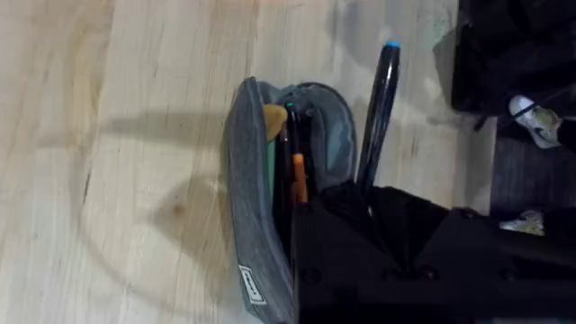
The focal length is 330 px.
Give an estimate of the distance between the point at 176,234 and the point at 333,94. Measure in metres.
0.199 m
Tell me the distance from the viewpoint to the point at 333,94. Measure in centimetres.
28.3 cm
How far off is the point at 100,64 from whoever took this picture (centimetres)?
31.1 cm
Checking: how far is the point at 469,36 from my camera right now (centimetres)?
38.9 cm
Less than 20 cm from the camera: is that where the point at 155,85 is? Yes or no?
no
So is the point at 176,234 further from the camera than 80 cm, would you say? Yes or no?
no
